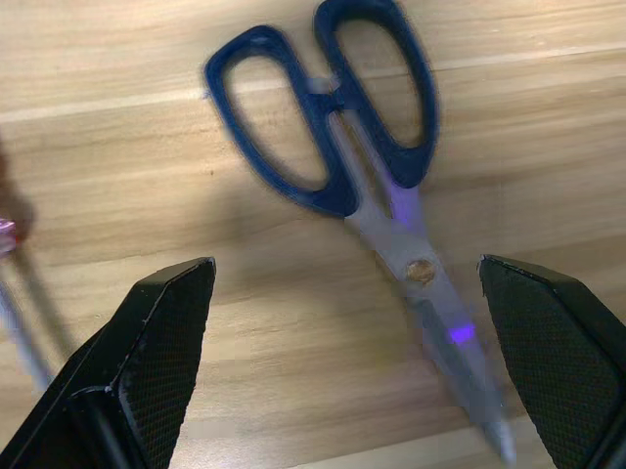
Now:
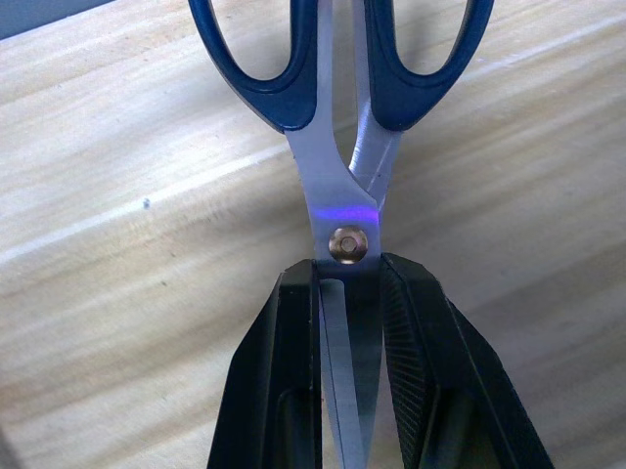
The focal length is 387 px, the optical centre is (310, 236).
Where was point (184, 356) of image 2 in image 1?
[219, 240]
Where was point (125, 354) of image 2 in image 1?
[164, 226]
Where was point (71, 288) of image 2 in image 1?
[122, 156]
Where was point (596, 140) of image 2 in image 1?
[615, 143]
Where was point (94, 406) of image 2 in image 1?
[128, 265]
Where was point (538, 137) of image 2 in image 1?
[569, 128]
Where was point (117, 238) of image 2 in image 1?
[174, 121]
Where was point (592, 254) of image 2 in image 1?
[583, 238]
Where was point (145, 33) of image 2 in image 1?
out of view
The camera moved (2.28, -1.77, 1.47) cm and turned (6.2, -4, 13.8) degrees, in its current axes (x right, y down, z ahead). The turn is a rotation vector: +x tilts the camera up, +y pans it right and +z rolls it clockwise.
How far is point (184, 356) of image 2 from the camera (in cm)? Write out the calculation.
In image 1: (219, 240)
Lens distortion: small
With the camera's turn undone = (219, 240) rotated by (-6.2, 4, -13.8) degrees = (255, 300)
Shift in x = 255 - 184 = 71 px
Pixels from centre = 255 - 310 = -55 px
Depth = (focal length × move right - pixels from centre × move ahead) / shift = (387 × 2.28 - (-55) × 1.47) / 71 = (882.36 - (-80.85)) / 71 = 963.21 / 71 = 13.6 cm
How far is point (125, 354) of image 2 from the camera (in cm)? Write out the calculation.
In image 1: (164, 226)
Lens distortion: small
With the camera's turn undone = (164, 226) rotated by (-6.2, 4, -13.8) degrees = (200, 299)
Shift in x = 200 - 125 = 75 px
Pixels from centre = 200 - 310 = -110 px
Depth = (focal length × move right - pixels from centre × move ahead) / shift = (387 × 2.28 - (-110) × 1.47) / 75 = (882.36 - (-161.7)) / 75 = 1044.06 / 75 = 13.9 cm
